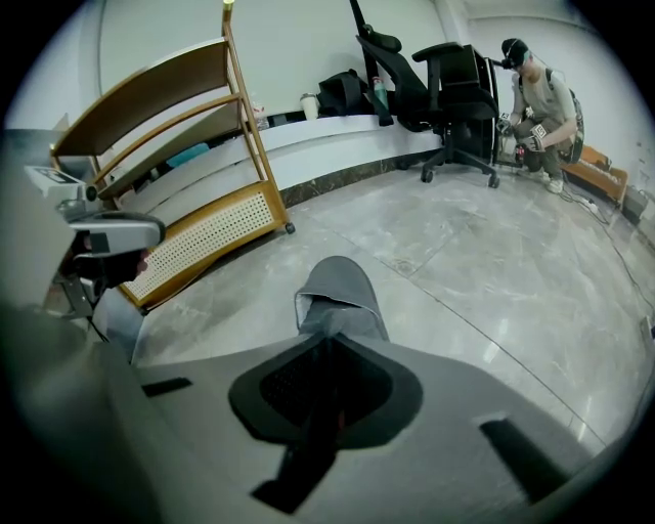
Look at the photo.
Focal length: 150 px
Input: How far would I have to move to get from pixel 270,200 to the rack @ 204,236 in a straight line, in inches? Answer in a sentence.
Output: The real-world distance between pixel 270,200 and the rack @ 204,236 is approximately 9.2 in.
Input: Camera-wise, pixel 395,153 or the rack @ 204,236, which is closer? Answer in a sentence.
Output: Between pixel 395,153 and the rack @ 204,236, the one that comes first in depth is the rack @ 204,236.
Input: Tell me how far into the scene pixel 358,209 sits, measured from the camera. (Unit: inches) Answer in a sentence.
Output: The estimated depth of pixel 358,209 from the camera is 22.7 in.
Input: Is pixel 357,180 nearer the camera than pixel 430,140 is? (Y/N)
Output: Y.
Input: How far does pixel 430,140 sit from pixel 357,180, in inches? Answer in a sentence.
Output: In the real scene, pixel 357,180 and pixel 430,140 are separated by 37.7 in, point to point.
